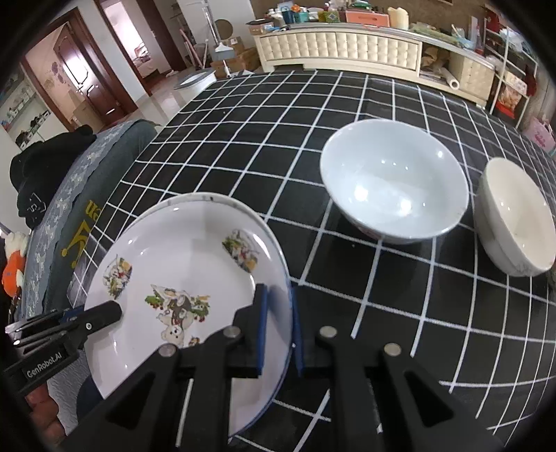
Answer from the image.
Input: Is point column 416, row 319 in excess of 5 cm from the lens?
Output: Yes
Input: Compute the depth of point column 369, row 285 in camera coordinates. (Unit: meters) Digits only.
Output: 0.150
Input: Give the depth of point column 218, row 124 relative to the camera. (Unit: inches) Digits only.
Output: 11.7
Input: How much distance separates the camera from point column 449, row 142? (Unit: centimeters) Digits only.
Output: 19.4
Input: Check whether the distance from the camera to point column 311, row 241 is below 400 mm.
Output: Yes
